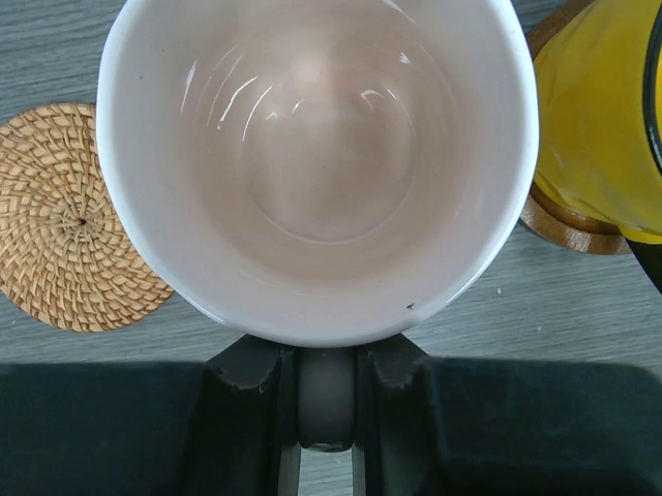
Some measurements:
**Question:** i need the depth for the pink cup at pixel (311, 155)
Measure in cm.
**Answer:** 15.2

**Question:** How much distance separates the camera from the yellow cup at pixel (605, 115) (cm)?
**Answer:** 10.1

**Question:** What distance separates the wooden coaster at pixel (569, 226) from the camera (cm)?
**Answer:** 17.4

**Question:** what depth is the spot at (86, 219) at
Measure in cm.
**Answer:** 18.6

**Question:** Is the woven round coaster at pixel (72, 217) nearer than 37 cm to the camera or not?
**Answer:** yes

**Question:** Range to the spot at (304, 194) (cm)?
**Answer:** 15.2

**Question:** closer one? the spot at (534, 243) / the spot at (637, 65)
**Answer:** spot at (637, 65)

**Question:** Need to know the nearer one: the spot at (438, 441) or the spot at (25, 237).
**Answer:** spot at (438, 441)

